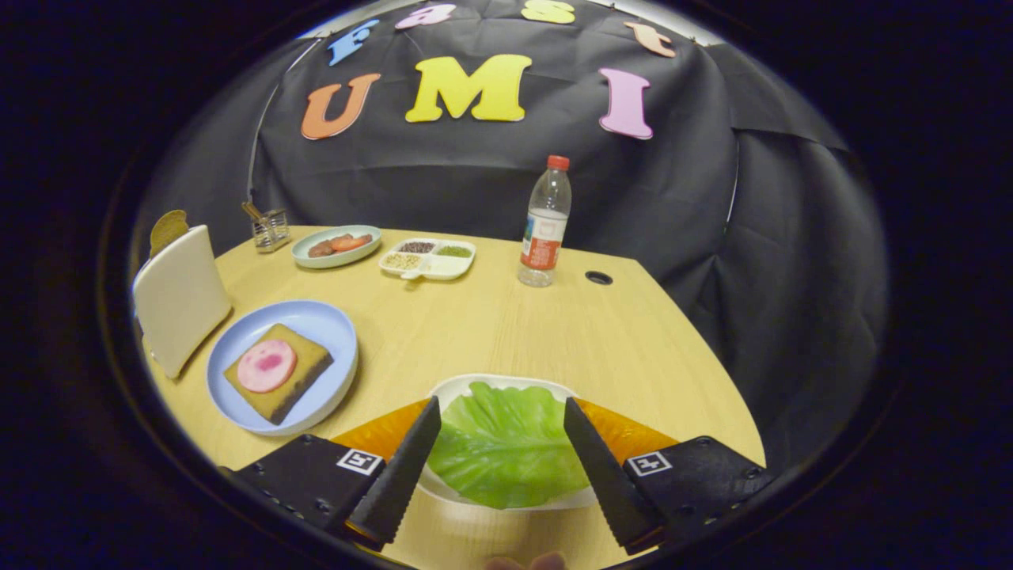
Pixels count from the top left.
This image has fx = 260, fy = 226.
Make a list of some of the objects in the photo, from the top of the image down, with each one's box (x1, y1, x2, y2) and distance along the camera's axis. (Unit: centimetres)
- clear plastic bottle: [518, 155, 571, 287]; 35.2 cm
- white plate: [291, 225, 381, 268]; 41.4 cm
- white divided tray: [379, 238, 476, 280]; 43.5 cm
- blue plate: [207, 300, 358, 435]; 24.8 cm

